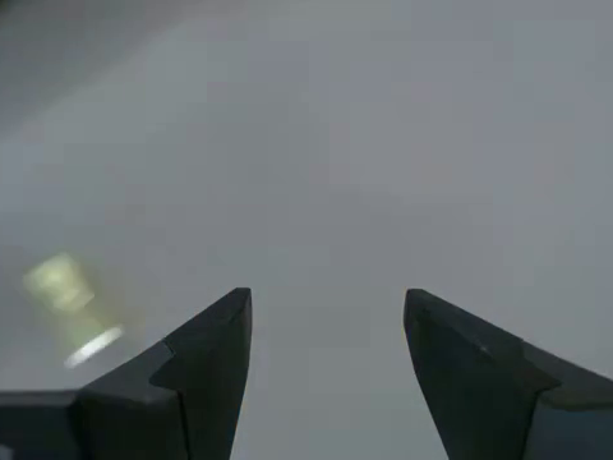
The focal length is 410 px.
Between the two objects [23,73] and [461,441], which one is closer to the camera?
[461,441]

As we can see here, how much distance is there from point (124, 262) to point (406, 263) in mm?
177

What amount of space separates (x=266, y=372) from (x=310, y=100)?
0.564 ft

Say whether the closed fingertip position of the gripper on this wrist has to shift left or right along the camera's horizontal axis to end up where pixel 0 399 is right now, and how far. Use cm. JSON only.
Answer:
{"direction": "left", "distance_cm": 3.3}

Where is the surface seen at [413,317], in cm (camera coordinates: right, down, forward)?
(2.5, 2.1, 10.0)

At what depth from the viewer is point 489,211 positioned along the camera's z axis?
25.2 centimetres

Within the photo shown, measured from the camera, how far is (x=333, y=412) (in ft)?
0.867

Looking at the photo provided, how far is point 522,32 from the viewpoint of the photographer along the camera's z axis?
0.806 ft

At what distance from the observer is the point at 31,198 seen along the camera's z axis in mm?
256

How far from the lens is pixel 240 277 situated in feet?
0.848

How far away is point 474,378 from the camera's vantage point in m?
0.073

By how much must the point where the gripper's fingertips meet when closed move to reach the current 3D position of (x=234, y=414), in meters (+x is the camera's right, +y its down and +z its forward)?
(-0.021, 0.019, -0.024)

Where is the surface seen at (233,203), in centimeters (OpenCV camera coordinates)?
(-4.6, -1.6, 25.5)

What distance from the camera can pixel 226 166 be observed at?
0.254 m

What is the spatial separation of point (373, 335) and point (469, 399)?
190 mm

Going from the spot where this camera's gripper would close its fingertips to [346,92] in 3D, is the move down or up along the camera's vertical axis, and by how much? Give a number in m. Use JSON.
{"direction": "up", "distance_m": 0.103}

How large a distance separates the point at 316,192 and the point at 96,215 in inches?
5.48

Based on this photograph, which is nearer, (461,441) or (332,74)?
(461,441)

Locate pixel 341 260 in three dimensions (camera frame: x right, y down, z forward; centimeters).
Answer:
(2.1, 1.9, 25.8)

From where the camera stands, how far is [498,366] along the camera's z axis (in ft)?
0.217

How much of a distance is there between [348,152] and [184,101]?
105 millimetres

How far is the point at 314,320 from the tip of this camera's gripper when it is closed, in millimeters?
155

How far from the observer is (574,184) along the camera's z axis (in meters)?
0.249

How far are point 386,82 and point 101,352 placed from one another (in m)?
0.246

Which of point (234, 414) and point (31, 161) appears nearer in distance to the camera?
point (234, 414)
